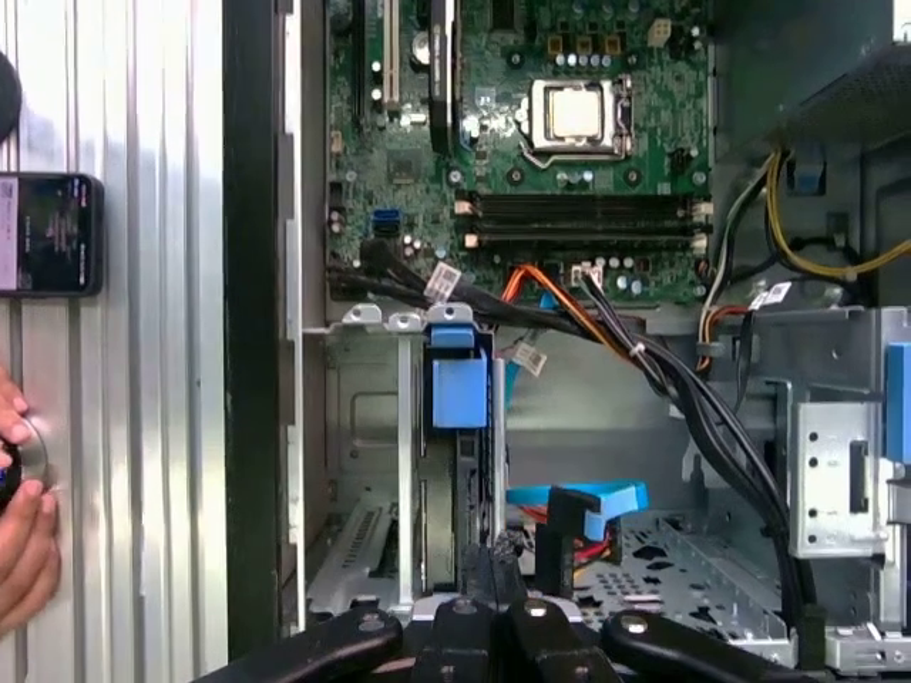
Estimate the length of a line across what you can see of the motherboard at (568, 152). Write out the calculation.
Physical size ≈ 24.4 cm
Opposite edges: (329, 152), (709, 152)
Size in the image = 709 - 329 = 380 px
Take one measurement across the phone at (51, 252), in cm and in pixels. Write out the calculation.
Physical size ≈ 7.9 cm
Opposite edges: (51, 174), (51, 296)
Size in the image = 296 - 174 = 122 px
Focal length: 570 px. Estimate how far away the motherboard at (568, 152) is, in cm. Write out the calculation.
Distance from the camera = focal length × physical size / size in the image = 570 × 24.4 / 380 = 36.6 cm
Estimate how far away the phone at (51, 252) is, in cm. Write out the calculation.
Distance from the camera = focal length × physical size / size in the image = 570 × 7.9 / 122 = 36.9 cm
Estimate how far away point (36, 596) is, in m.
0.362
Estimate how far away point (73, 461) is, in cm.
37.6
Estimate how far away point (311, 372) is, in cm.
33.2
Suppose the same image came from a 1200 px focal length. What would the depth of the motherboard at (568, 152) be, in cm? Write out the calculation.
Distance from the camera = focal length × physical size / size in the image = 1200 × 24.4 / 380 = 77.1 cm
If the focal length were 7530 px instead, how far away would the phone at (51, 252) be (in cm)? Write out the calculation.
Distance from the camera = focal length × physical size / size in the image = 7530 × 7.9 / 122 = 487.6 cm
